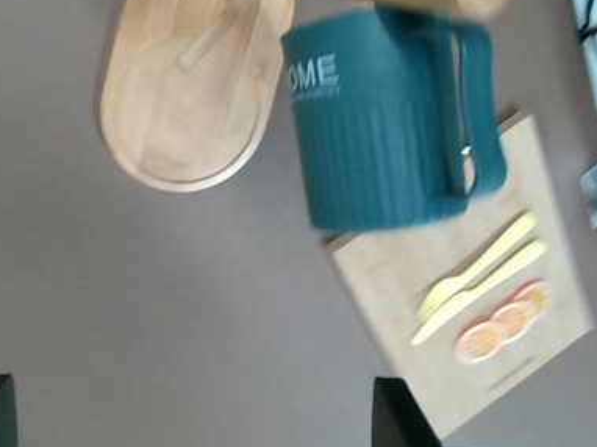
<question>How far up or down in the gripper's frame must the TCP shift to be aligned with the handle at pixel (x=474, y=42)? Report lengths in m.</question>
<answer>Up by 0.111 m</answer>
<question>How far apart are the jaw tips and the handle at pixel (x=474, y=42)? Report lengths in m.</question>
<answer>About 0.176 m</answer>
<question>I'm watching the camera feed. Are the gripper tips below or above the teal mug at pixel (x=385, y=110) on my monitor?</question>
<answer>Below</answer>
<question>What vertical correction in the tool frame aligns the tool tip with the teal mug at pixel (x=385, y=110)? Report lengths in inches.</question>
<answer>Up by 3.3 in</answer>
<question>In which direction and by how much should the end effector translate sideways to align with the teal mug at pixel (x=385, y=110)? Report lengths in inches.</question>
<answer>Right by 3.0 in</answer>
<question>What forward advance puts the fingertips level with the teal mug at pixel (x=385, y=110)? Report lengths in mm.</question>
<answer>About 103 mm</answer>
